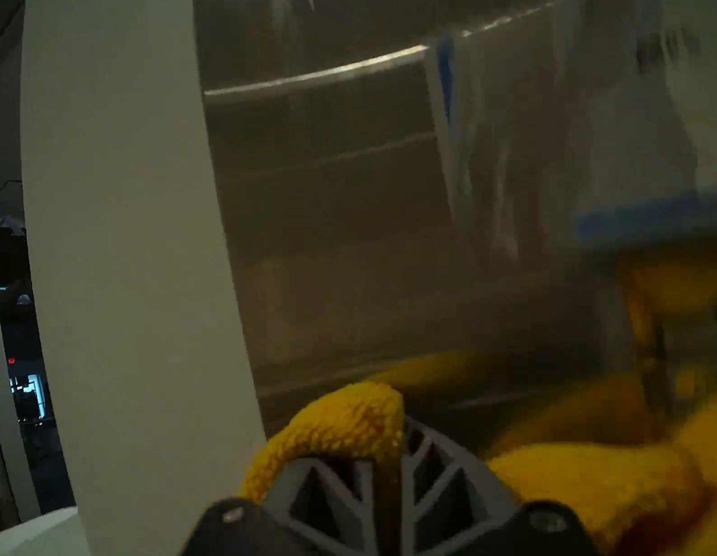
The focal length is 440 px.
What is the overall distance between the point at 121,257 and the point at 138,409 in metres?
0.088

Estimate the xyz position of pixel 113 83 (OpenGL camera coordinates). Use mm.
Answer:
(-144, 114, -250)

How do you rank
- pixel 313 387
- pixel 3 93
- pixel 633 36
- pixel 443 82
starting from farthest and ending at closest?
pixel 3 93, pixel 313 387, pixel 443 82, pixel 633 36

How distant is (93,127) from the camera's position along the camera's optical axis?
266 mm

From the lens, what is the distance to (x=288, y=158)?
123 mm

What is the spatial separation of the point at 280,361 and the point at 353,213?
1.90 inches

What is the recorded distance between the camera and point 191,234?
210mm

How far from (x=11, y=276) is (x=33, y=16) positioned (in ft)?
14.791

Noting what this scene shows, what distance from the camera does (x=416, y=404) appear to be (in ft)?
0.345

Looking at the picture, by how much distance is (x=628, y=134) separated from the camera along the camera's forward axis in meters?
0.079

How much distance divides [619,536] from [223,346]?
17.3 centimetres

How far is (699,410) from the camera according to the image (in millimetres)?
73

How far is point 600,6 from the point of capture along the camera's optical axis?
0.080 m

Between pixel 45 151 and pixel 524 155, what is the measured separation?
359mm

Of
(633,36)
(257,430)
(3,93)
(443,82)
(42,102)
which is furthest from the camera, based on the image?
(3,93)

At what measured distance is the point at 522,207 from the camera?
0.090m

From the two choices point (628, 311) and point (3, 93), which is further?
point (3, 93)

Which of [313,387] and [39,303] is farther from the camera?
[39,303]

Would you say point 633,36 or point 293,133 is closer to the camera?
point 633,36

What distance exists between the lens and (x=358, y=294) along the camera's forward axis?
0.112m

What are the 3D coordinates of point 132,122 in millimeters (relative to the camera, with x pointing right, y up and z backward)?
(-123, 85, -237)

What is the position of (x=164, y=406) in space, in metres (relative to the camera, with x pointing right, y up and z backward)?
(-0.106, -0.069, -0.233)

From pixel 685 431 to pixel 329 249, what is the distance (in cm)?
9.1
